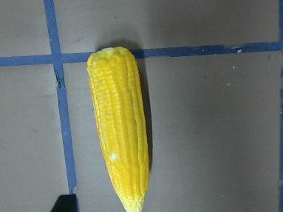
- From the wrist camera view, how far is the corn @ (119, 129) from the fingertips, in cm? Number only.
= 18.1
